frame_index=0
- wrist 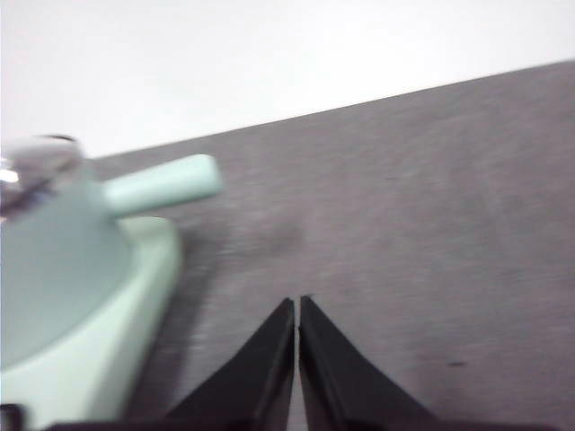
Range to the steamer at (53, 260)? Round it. 0.24 meters
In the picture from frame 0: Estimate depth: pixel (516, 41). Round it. 0.64 meters
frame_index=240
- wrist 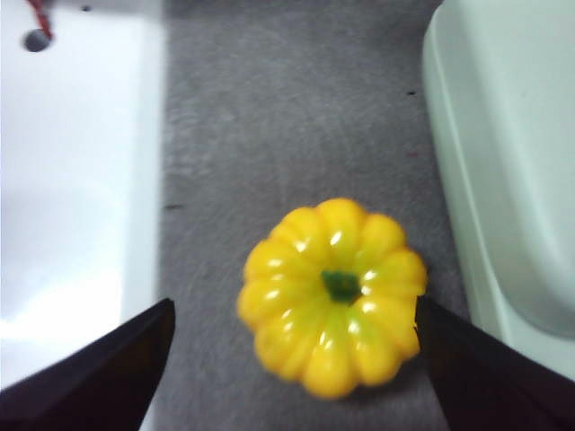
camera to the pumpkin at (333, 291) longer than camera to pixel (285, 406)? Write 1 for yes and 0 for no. 0
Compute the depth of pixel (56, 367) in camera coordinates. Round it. 0.08 meters
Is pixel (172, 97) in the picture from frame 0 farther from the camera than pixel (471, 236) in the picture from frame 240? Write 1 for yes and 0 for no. 1
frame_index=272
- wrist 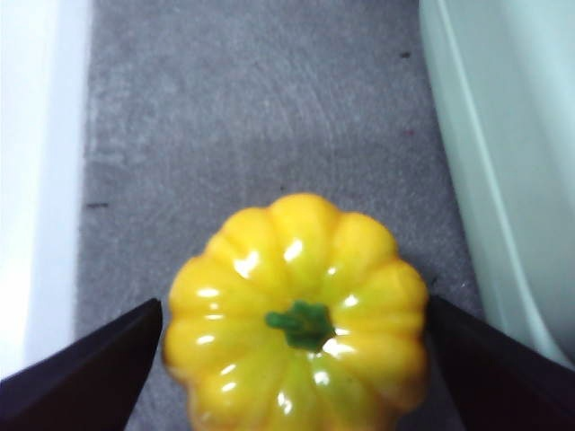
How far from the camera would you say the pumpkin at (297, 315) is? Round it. 0.10 meters
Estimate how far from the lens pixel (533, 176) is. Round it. 0.10 meters
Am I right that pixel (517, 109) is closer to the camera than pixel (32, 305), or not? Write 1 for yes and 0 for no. 1
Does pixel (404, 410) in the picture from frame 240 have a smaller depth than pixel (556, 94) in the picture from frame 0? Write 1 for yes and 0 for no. 1
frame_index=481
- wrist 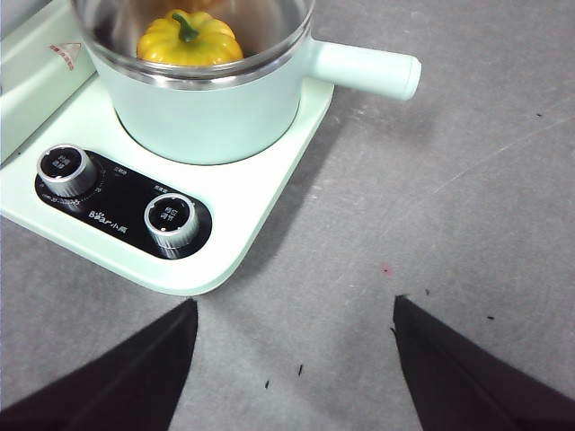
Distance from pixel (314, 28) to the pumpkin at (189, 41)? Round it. 0.22 meters
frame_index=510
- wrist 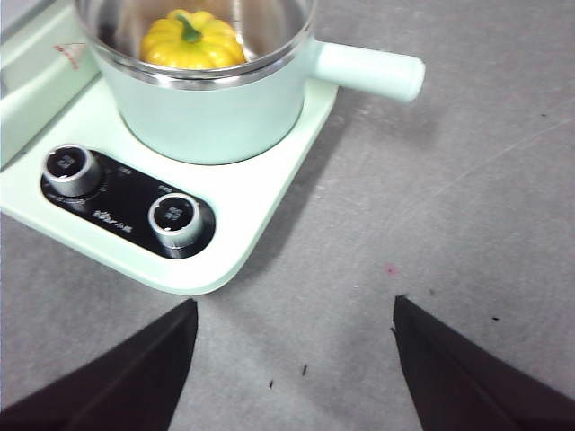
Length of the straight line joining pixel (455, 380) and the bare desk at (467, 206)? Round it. 0.32 meters
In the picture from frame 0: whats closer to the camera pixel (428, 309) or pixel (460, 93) Pixel (428, 309)
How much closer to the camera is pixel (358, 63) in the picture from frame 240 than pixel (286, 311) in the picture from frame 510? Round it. 0.06 meters
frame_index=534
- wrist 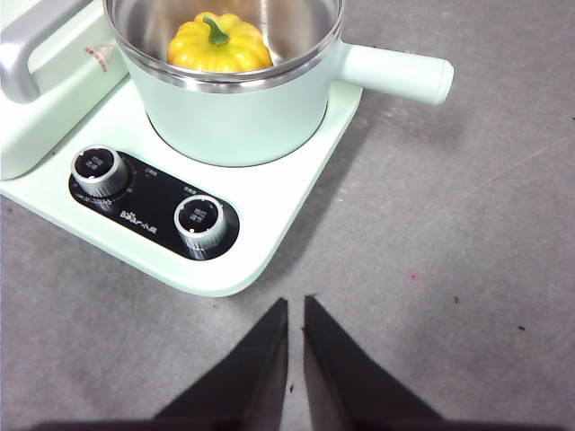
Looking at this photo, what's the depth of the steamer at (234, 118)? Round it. 0.26 meters
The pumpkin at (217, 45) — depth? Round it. 0.30 meters
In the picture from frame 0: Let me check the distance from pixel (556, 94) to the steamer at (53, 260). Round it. 0.60 meters
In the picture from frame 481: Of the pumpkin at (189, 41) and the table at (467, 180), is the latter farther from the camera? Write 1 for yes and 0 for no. 1
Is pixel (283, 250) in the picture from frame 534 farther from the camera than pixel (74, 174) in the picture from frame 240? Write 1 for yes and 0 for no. 1
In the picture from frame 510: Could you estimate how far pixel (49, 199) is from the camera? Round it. 0.29 meters
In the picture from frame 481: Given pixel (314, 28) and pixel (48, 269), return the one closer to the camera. Pixel (48, 269)
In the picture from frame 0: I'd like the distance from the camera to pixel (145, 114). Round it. 0.72 meters
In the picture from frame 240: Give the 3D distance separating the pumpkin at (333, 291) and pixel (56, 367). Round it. 0.10 meters
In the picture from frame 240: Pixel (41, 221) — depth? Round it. 0.22 meters
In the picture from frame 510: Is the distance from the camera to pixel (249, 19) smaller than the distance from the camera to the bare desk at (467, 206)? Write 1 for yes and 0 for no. 1
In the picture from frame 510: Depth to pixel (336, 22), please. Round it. 0.49 meters
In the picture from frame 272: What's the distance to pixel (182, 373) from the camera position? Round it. 0.10 meters
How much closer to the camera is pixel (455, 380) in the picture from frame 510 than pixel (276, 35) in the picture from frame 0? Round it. 0.56 meters
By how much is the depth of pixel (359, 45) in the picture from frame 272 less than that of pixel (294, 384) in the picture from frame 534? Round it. 0.10 meters
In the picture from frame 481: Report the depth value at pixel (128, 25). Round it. 0.30 meters
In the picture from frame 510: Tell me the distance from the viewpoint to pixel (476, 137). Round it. 0.42 meters
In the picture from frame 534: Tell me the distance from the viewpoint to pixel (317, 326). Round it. 0.10 meters
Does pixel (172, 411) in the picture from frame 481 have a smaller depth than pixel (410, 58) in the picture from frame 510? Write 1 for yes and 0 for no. 1
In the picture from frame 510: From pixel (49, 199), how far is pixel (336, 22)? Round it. 0.37 meters
